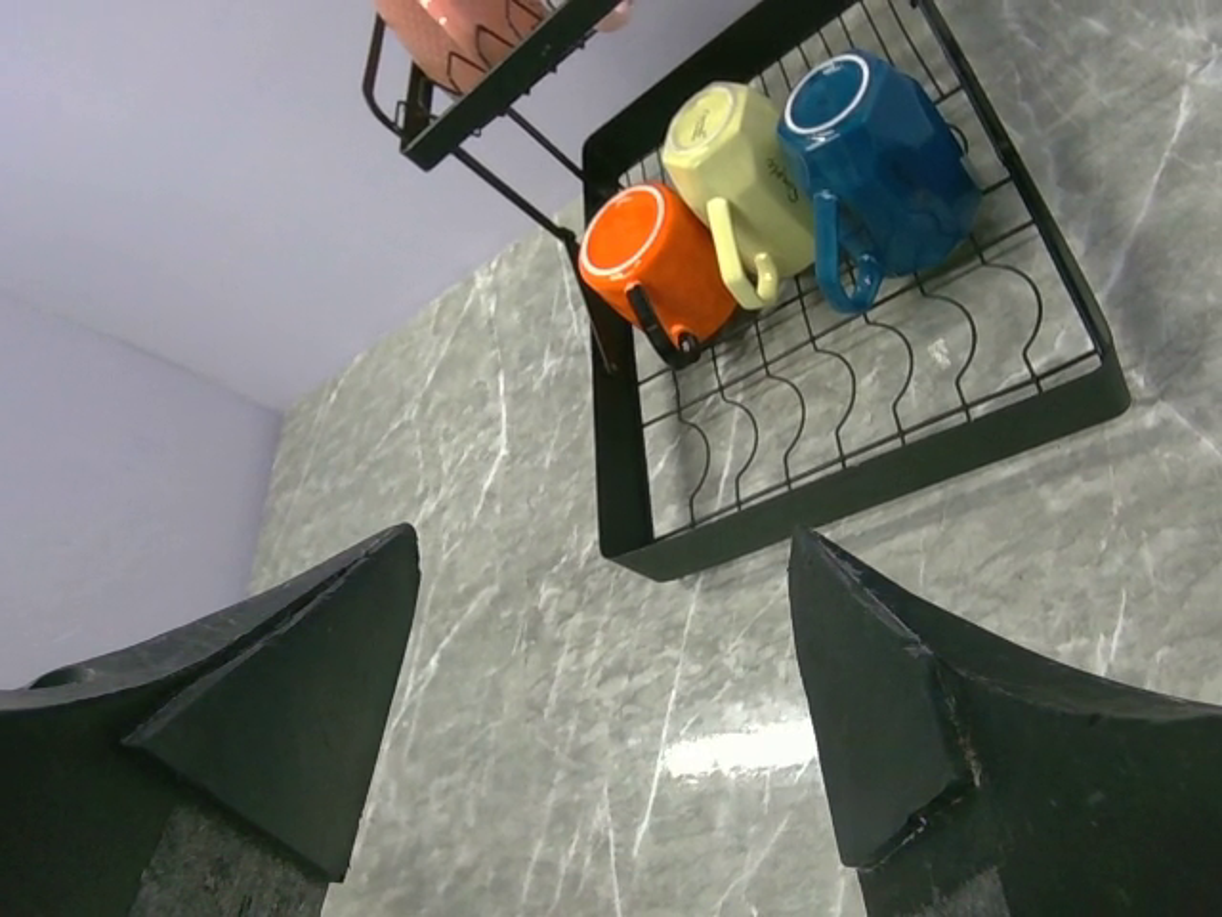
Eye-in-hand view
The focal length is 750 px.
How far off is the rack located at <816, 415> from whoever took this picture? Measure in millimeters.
Looks like 478 mm.

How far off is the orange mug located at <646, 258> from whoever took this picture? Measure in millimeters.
Looks like 471 mm.

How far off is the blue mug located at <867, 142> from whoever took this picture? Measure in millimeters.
Looks like 368 mm.

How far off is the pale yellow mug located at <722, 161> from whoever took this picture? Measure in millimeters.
Looks like 427 mm.

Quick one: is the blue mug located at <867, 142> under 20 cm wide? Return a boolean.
True

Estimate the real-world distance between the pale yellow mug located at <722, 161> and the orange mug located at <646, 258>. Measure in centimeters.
About 7.6 cm.

